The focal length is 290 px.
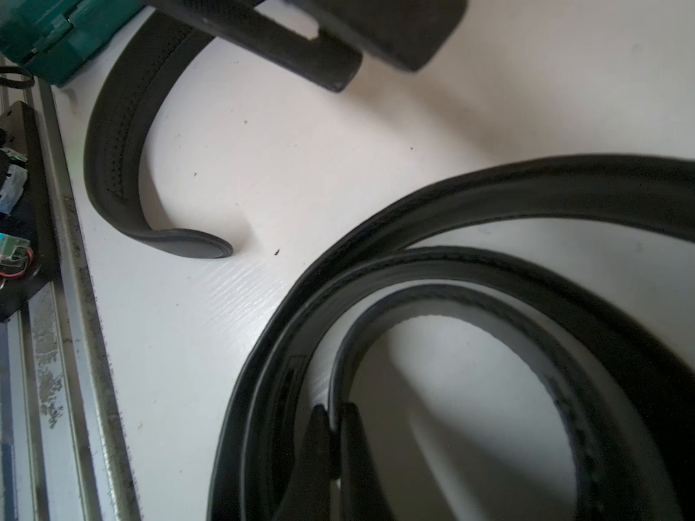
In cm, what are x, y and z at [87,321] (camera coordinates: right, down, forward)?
(-16.1, 3.5, 16.9)

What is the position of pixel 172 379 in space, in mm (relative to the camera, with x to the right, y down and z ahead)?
(-88, 55, 140)

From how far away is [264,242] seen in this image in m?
0.15

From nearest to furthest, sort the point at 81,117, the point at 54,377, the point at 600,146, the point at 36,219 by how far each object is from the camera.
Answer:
the point at 600,146 < the point at 54,377 < the point at 36,219 < the point at 81,117

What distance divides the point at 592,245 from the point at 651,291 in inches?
0.82

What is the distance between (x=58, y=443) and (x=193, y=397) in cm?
8.9

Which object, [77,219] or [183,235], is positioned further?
[77,219]

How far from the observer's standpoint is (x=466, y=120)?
14.2 centimetres

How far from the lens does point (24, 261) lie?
0.600 feet

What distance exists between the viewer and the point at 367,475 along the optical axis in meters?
0.07

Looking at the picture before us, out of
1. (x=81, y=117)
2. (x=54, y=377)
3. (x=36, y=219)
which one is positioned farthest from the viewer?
(x=81, y=117)

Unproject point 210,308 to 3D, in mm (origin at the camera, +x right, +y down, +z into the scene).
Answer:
(-71, 23, 145)

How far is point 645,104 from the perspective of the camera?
0.409 feet

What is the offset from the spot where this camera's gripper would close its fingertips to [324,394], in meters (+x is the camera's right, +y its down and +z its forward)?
(-0.004, 0.000, 0.020)

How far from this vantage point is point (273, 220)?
15.0cm

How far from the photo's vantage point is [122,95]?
0.19m

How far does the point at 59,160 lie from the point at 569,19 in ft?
1.19

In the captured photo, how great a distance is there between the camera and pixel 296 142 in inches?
6.38

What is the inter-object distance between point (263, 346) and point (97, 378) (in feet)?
0.38

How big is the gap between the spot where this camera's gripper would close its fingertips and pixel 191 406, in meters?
0.08

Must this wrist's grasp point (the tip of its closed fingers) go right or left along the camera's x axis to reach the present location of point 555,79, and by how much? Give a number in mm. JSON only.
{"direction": "right", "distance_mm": 99}

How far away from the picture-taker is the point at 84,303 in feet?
0.57

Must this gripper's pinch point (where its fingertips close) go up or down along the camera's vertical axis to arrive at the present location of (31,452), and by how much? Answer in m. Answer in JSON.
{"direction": "down", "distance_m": 0.050}

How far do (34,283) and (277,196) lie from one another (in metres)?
0.18

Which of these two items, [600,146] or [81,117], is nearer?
[600,146]

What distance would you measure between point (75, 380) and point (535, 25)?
0.30m

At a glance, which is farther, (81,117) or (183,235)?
(81,117)
